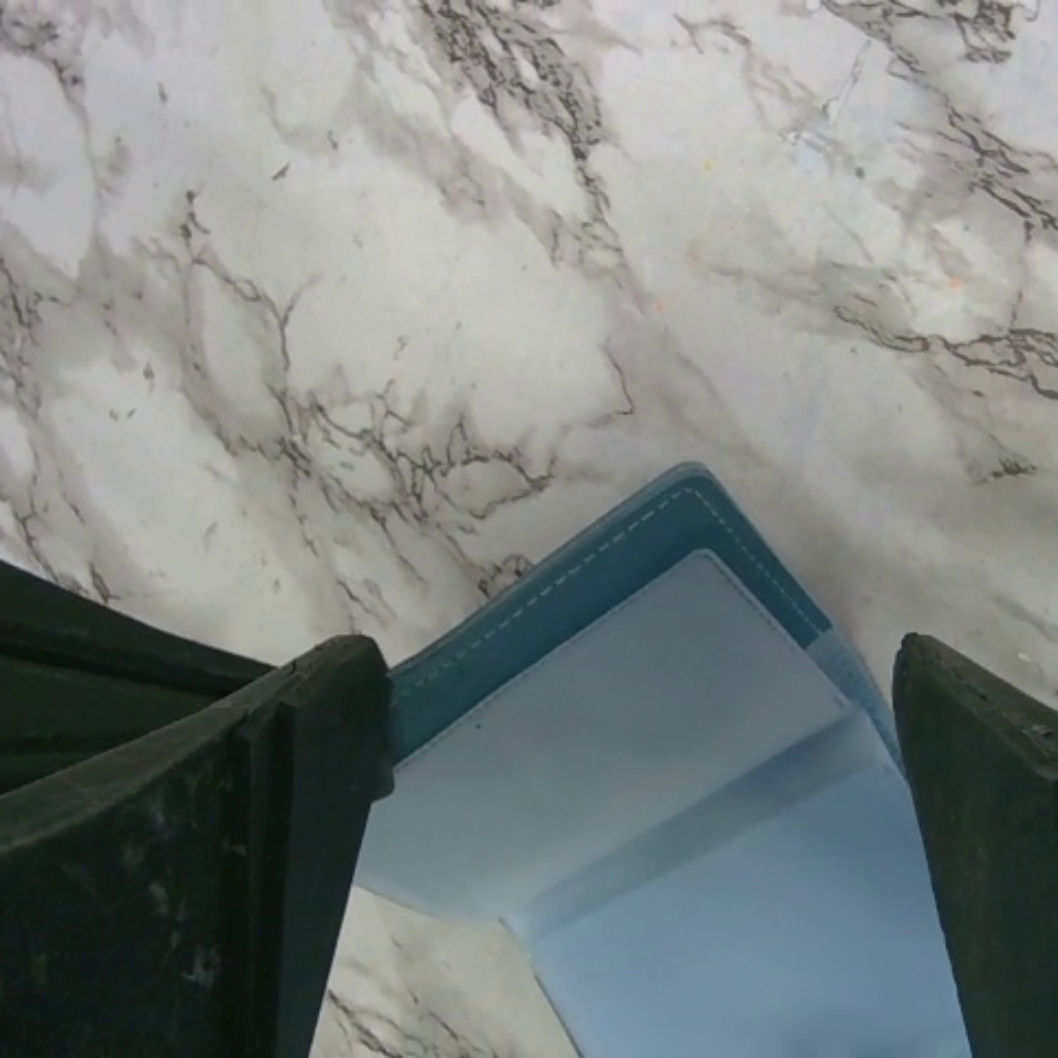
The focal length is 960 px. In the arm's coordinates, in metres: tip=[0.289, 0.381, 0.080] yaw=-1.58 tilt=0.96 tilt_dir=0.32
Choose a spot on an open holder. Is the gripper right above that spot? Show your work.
Open holder: at (611, 730)
Where the gripper would land: (665, 649)
Error right in the picture: about -0.012 m
Error up in the picture: about -0.015 m
Picture right, in the arm's axes = (cos(yaw), sin(yaw)) = (cos(-1.58), sin(-1.58)) = (-0.009, -1.000)
Picture up, in the arm's axes = (-sin(yaw), cos(yaw)) = (1.000, -0.009)
Move = error right * picture right + error up * picture up = -0.012 * (-0.009, -1.000) + (-0.015) * (1.000, -0.009) = (-0.015, 0.012) m
Target = tip + move = (0.289, 0.381) + (-0.015, 0.012) = (0.274, 0.393) m
Distance to move = sqrt((-0.015)^2 + 0.012^2) = 0.019 m
Lined up (within 0.02 m)? 0.019 < 0.02, so yes
